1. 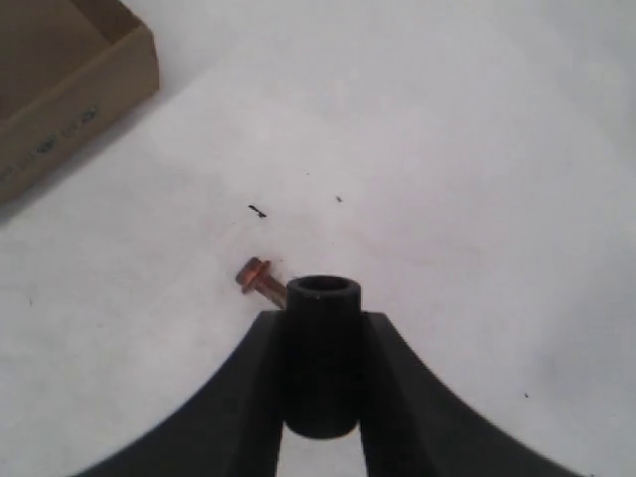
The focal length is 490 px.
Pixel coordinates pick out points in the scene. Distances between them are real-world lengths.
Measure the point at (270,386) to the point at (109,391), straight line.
Roughly 154 mm in a straight line.
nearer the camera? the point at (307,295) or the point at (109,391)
The point at (307,295), I think.
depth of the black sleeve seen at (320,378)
Roughly 104 mm from the viewpoint.
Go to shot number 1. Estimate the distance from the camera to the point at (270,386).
Looks like 91 mm.
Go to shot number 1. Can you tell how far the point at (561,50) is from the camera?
318 mm or so.
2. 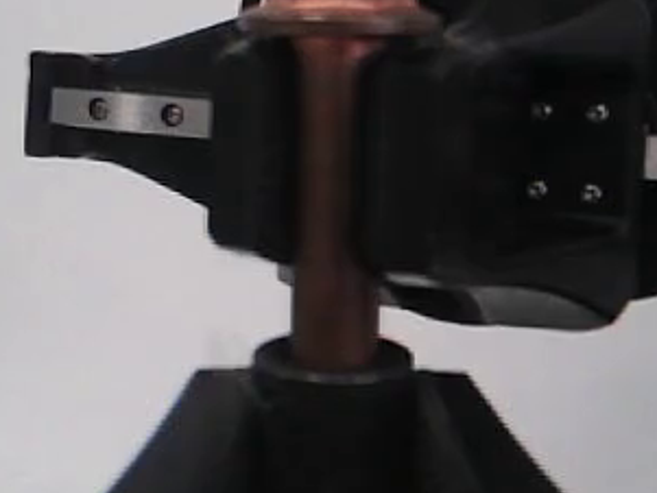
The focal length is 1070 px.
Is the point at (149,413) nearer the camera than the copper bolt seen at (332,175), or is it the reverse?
The copper bolt seen at (332,175) is in front.
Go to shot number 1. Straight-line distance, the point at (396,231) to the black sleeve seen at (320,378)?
The distance is about 171 mm.
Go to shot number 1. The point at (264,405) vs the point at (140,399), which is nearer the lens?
It's the point at (264,405).
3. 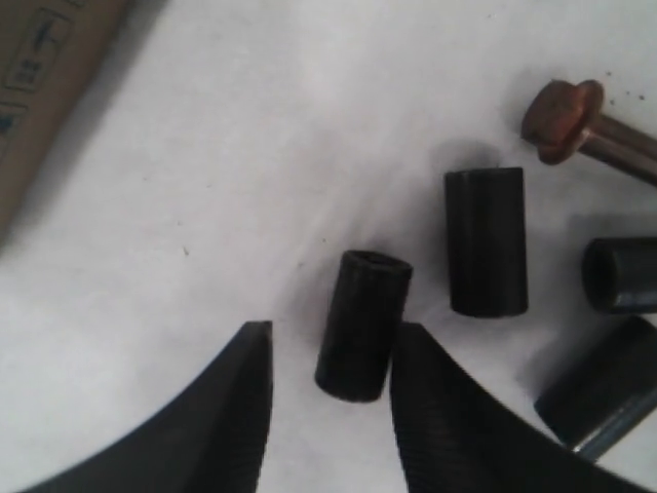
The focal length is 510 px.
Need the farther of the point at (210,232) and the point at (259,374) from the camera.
The point at (210,232), by depth.
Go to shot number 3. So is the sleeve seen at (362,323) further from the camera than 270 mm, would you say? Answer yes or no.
No.
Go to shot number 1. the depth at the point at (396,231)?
It's 268 mm away.
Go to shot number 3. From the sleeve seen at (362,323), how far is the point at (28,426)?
Straight line: 99 mm.
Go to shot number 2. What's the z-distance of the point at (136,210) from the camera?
718 mm from the camera.
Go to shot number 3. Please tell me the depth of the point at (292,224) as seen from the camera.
That's 129 mm.
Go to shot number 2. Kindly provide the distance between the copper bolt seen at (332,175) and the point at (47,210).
About 652 mm.
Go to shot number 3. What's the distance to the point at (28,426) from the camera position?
138 mm or so.
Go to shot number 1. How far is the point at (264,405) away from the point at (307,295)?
approx 26 mm
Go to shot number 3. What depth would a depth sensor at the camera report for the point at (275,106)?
The depth is 127 mm.
